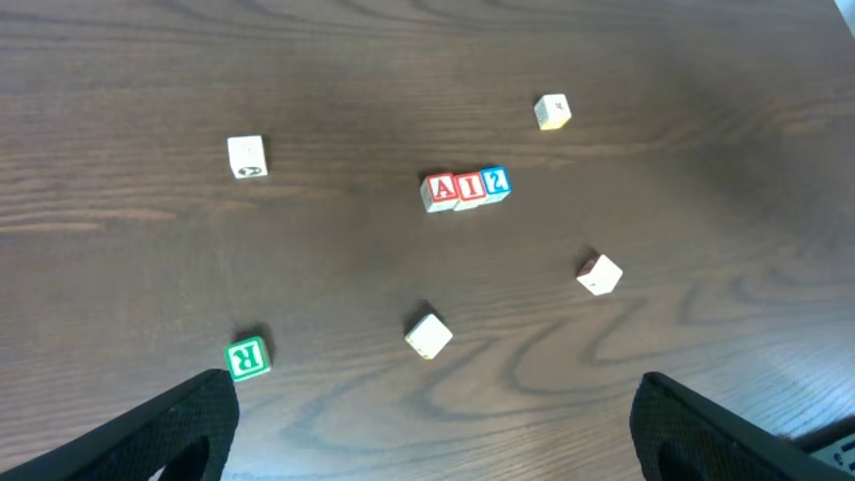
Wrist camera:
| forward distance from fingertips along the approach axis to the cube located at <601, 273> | 33.5 cm |
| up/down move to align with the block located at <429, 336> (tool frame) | down: 18.4 cm |
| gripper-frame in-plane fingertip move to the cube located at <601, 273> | right: 18.4 cm and down: 16.5 cm |
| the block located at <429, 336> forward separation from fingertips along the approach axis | 25.3 cm |
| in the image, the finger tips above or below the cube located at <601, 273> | below |
